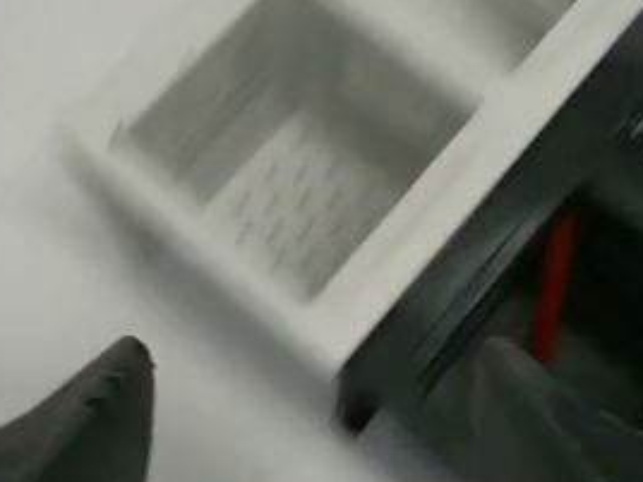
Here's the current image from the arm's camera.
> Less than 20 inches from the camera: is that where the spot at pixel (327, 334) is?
Yes
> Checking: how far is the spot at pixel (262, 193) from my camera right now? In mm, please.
370
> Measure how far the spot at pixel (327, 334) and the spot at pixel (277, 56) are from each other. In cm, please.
11.4
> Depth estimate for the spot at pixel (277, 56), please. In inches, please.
12.5
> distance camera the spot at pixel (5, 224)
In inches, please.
15.6
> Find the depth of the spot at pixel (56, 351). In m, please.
0.379
